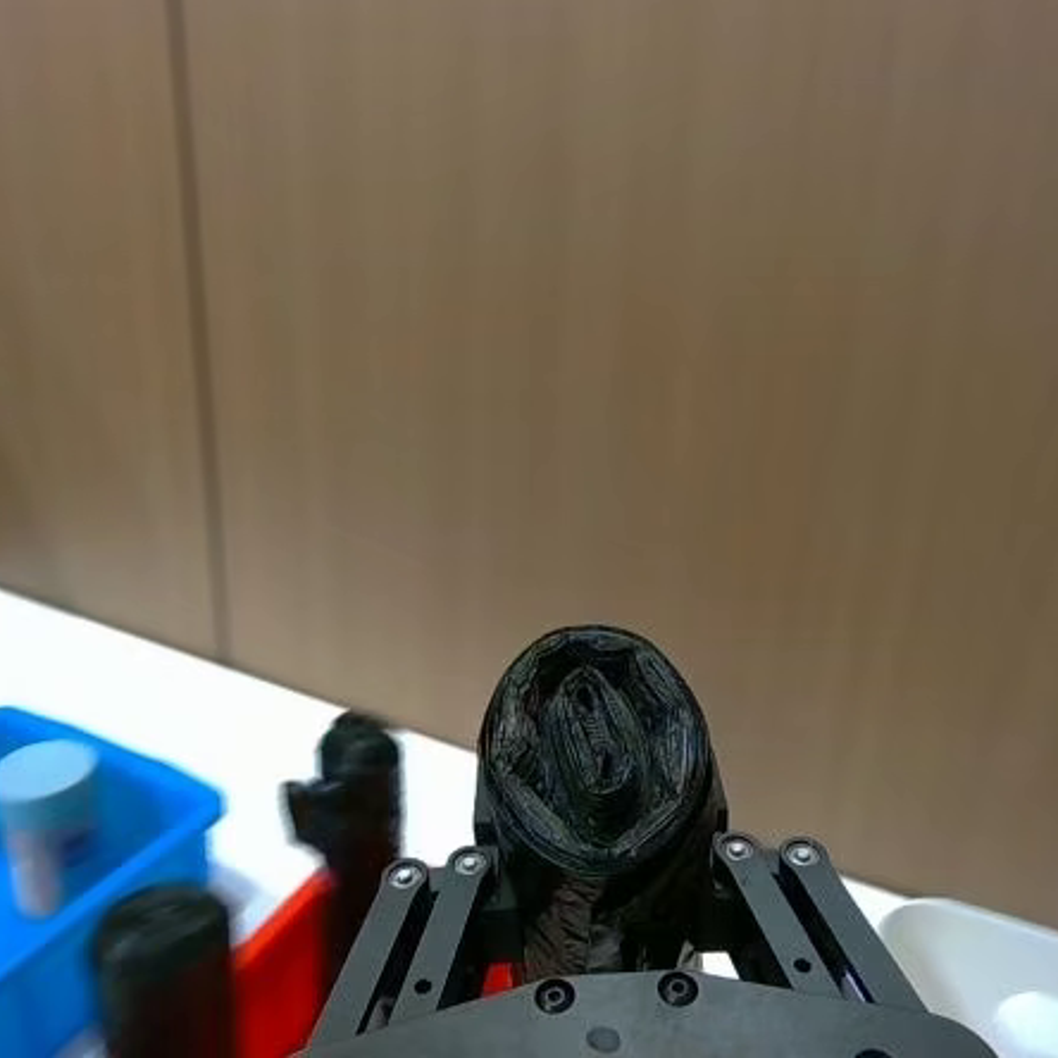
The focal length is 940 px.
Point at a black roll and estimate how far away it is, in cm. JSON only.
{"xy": [604, 789], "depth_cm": 13.2}
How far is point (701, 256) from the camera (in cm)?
48.9
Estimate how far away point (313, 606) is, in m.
0.68
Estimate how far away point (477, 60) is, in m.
0.51
